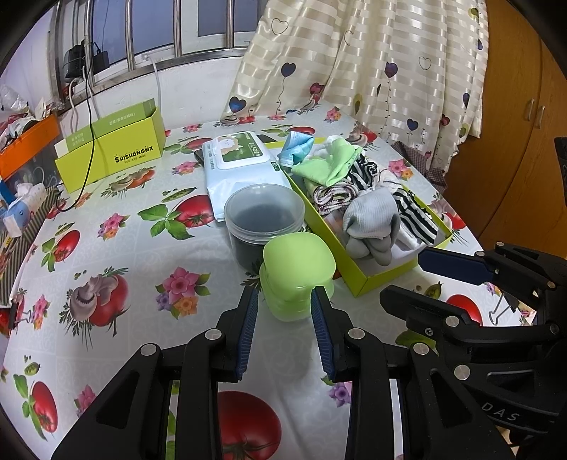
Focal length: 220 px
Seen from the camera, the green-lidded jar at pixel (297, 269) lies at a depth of 142 mm.
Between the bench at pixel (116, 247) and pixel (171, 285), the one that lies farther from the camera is the bench at pixel (116, 247).
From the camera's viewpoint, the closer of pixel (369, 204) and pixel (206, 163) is pixel (369, 204).
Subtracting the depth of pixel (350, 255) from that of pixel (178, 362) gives -116 mm.
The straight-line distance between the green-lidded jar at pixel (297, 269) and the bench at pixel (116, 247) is 239 mm.
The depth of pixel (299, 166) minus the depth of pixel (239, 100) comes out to -228 mm.
